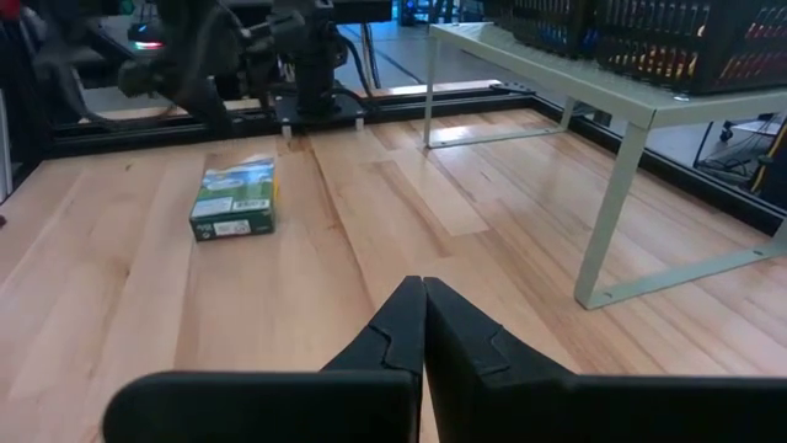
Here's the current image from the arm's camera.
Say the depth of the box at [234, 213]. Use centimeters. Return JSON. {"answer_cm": 35.8}
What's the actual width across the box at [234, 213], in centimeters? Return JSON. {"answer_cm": 7.5}
